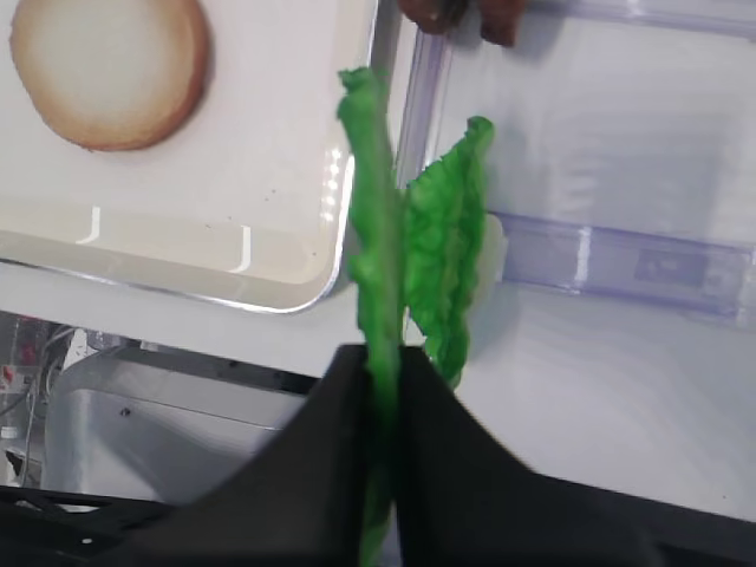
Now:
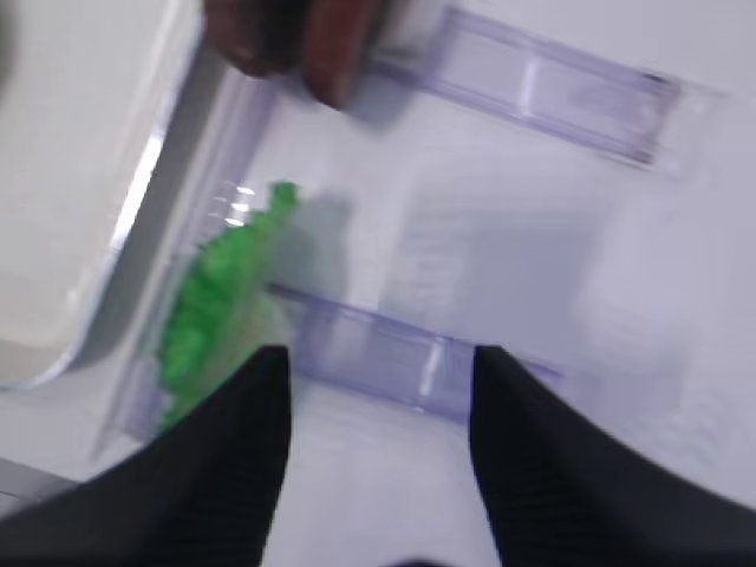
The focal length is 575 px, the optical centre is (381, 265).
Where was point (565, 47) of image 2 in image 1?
out of view
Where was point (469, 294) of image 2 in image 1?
[640, 186]
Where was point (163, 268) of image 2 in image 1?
hidden
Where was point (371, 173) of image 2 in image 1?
[536, 98]
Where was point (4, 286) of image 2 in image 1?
[268, 243]
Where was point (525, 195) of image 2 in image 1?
[680, 88]
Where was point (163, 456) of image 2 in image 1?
on the gripper
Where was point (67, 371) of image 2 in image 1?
[322, 300]
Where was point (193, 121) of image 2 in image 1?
[384, 87]
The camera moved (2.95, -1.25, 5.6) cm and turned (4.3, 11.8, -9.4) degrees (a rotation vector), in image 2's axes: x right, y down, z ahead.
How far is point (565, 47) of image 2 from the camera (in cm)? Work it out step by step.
Same point in image 1: out of view, so can't triangulate
Depth by eye ≈ 22.9 cm
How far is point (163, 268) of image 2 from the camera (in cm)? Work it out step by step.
Same point in image 1: hidden, so can't triangulate
Depth by eye ≈ 23.2 cm
